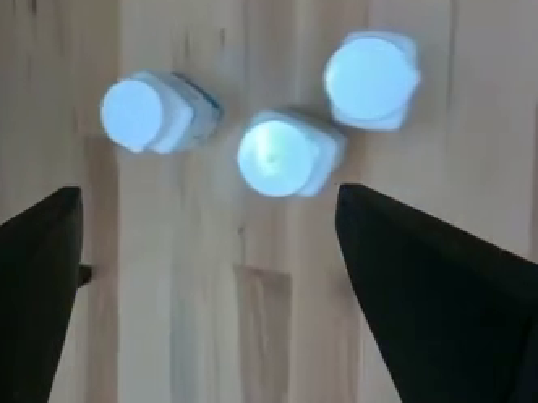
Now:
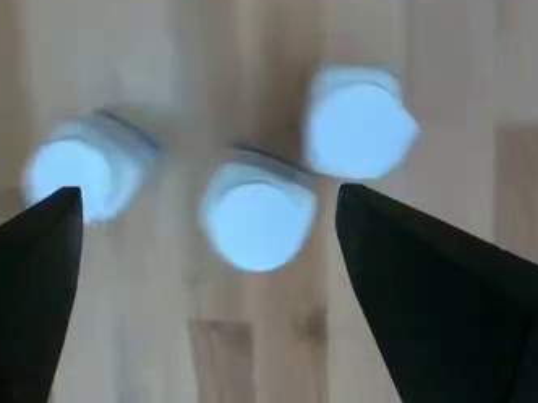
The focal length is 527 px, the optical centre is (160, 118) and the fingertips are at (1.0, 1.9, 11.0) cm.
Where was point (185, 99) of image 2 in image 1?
[245, 66]
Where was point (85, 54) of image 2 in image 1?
[165, 25]
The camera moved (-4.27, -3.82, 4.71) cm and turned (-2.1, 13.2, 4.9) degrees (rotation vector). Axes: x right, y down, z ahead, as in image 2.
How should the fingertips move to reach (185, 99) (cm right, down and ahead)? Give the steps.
Same point in image 1: (245, 66)
Lens distortion: small
Corrected for the turn = (245, 66) rotated by (2.1, -13.2, -4.9) degrees = (117, 45)
Parallax in x = 117 - 185 = -68 px
Pixels from centre = 117 - 160 = -43 px
Depth = (focal length × move right - pixels from centre × move ahead) / parallax = (527 × (-4.27) - (-43) × 4.71) / (-68) = (-2250.29 - (-202.53)) / (-68) = -2047.76 / (-68) = 30.1 cm
Right of the camera = (x - centre x) × depth / focal length = (185 - 160) × 30.1 / 527 = 1.4 cm
Down from the camera = (y - centre y) × depth / focal length = (99 - 118) × 30.1 / 527 = -1.1 cm
Offset = (right, down, depth) - fingertips = (1.4, -1.1, 30.1) - (1.0, 1.9, 11.0) = (0.4, -3.0, 19.1) cm
Between the fingers? no
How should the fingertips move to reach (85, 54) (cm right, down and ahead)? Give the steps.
Same point in image 1: (165, 25)
Lens distortion: small
Corrected for the turn = (165, 25) rotated by (2.1, -13.2, -4.9) degrees = (32, 7)
Parallax in x = 32 - 85 = -53 px
Pixels from centre = 32 - 160 = -128 px
Depth = (focal length × move right - pixels from centre × move ahead) / parallax = (527 × (-4.27) - (-128) × 4.71) / (-53) = (-2250.29 - (-602.88)) / (-53) = -1647.41 / (-53) = 31.1 cm
Right of the camera = (x - centre x) × depth / focal length = (85 - 160) × 31.1 / 527 = -4.4 cm
Down from the camera = (y - centre y) × depth / focal length = (54 - 118) × 31.1 / 527 = -3.8 cm
Offset = (right, down, depth) - fingertips = (-4.4, -3.8, 31.1) - (1.0, 1.9, 11.0) = (-5.4, -5.7, 20.1) cm
Between the fingers? no
